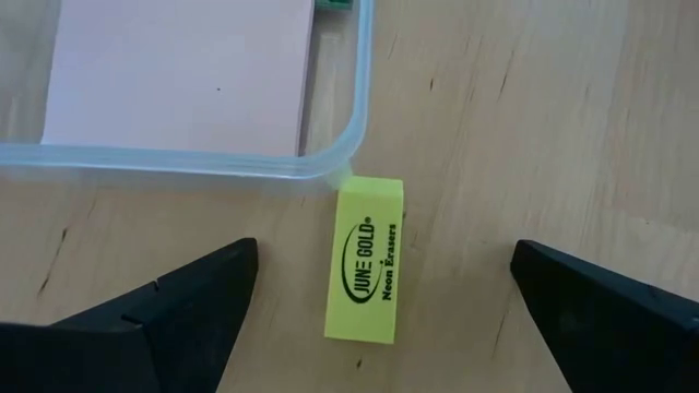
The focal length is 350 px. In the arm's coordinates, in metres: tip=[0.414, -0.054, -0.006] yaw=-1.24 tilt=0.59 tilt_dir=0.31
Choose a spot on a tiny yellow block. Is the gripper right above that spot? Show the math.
Tiny yellow block: pixel (366, 262)
Spot straight below the gripper: (385, 261)
Error right in the image ≈ -0.007 m
Error up in the image ≈ -0.001 m
Image right, in the arm's axes = (cos(yaw), sin(yaw)) = (cos(-1.24), sin(-1.24)) = (0.325, -0.946)
Image up, in the arm's axes = (-sin(yaw), cos(yaw)) = (0.946, 0.325)
Move = error right × image right + error up × image up = -0.007 × (0.325, -0.946) + (-0.001) × (0.946, 0.325) = (-0.003, 0.006) m
New position = tip + move = (0.414, -0.054) + (-0.003, 0.006) = (0.411, -0.048) m
Length of the move = √((-0.003)² + 0.006²) = 0.007 m
Lined up (within 0.02 m)? 0.007 < 0.02, so yes
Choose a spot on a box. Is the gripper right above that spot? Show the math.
Box: pixel (329, 176)
Spot straight below the gripper: (385, 261)
Error right in the image ≈ -0.017 m
Error up in the image ≈ 0.026 m
Image right, in the arm's axes = (cos(yaw), sin(yaw)) = (cos(-1.24), sin(-1.24)) = (0.325, -0.946)
Image up, in the arm's axes = (-sin(yaw), cos(yaw)) = (0.946, 0.325)
Move = error right × image right + error up × image up = -0.017 × (0.325, -0.946) + 0.026 × (0.946, 0.325) = (0.019, 0.025) m
New position = tip + move = (0.414, -0.054) + (0.019, 0.025) = (0.433, -0.029) m
Length of the move = √(0.019² + 0.025²) = 0.031 m
Lined up (within 0.02 m)? 0.031 ≥ 0.02, so no
